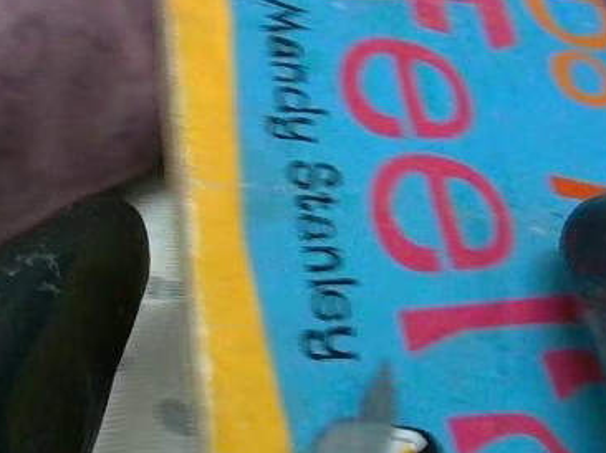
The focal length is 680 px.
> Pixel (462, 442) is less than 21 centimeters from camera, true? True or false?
True.
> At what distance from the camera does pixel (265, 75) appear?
About 10.9 centimeters.
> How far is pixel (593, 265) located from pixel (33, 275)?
About 7.5 centimeters.
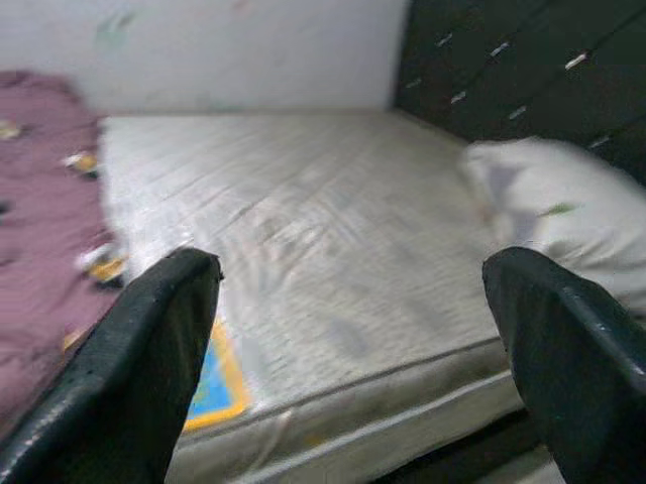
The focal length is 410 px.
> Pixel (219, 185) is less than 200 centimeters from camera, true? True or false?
True.
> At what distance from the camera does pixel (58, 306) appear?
About 57.6 centimeters.
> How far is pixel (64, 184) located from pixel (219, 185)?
About 33.2 centimeters.
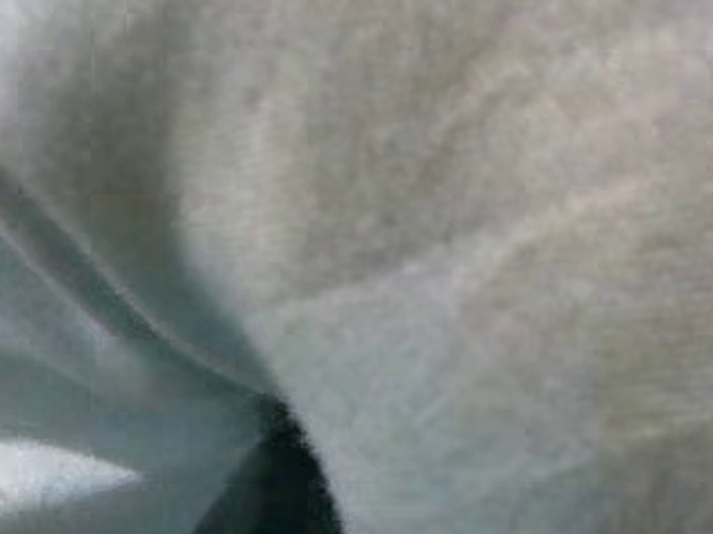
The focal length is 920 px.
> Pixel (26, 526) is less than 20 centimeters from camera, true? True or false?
True.
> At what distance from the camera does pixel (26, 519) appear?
About 10.3 centimeters.
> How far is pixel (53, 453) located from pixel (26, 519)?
About 0.8 centimeters.
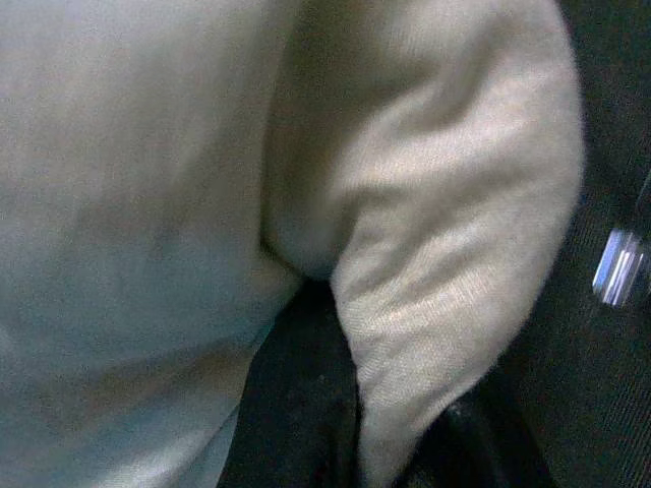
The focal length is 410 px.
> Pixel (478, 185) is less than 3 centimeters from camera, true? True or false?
False.
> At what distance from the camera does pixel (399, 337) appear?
About 5.9 centimeters.
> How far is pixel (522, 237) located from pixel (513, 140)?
About 1.3 centimeters.
